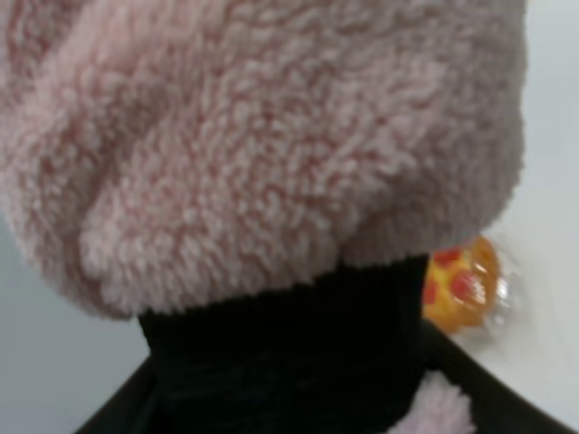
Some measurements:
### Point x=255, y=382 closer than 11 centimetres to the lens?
yep

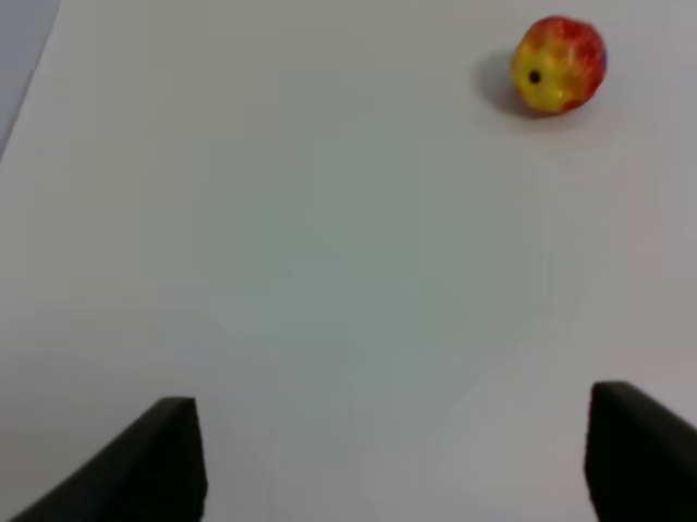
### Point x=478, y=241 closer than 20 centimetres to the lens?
nope

